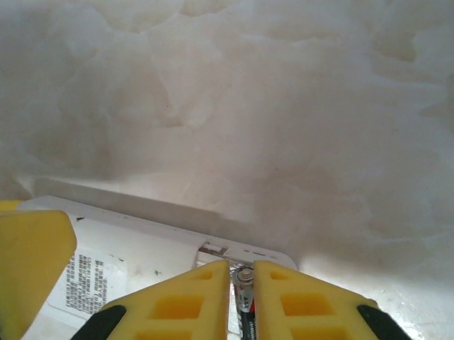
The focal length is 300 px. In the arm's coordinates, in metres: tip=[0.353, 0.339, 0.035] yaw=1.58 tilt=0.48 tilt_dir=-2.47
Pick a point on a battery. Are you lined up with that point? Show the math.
Battery: at (245, 304)
Going straight down, the gripper lands at: (252, 259)
Offset right in the picture: about 0.001 m
Offset up in the picture: about -0.012 m
Picture right, in the arm's axes = (cos(yaw), sin(yaw)) = (cos(1.58), sin(1.58)) = (-0.009, 1.000)
Picture up, in the arm's axes = (-sin(yaw), cos(yaw)) = (-1.000, -0.009)
Move = offset right * picture right + offset up * picture up = 0.001 * (-0.009, 1.000) + (-0.012) * (-1.000, -0.009) = (0.012, 0.001) m
Target = tip + move = (0.353, 0.339) + (0.012, 0.001) = (0.365, 0.340) m
Distance to move = sqrt(0.012^2 + 0.001^2) = 0.012 m
Lined up (within 0.02 m)? 0.012 < 0.02, so yes
